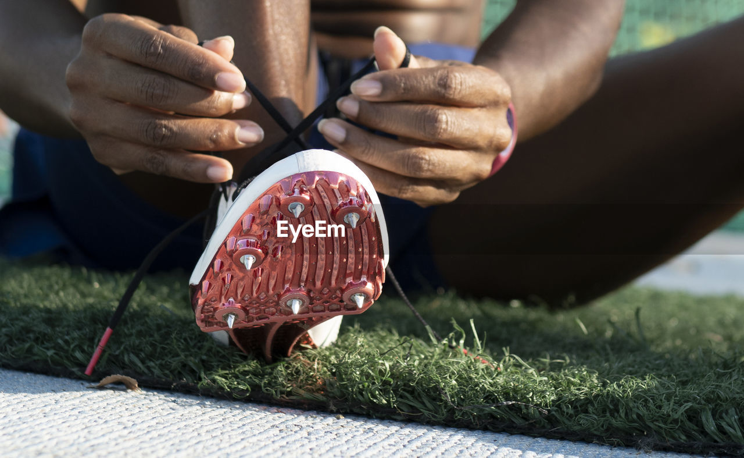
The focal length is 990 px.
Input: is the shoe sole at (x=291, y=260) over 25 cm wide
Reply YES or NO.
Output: NO.
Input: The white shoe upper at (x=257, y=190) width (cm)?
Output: 10.5
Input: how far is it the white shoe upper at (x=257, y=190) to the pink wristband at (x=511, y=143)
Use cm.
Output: 19.8
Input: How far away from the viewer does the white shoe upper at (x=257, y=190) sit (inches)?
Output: 18.3
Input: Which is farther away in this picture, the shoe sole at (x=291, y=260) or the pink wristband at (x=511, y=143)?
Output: pink wristband
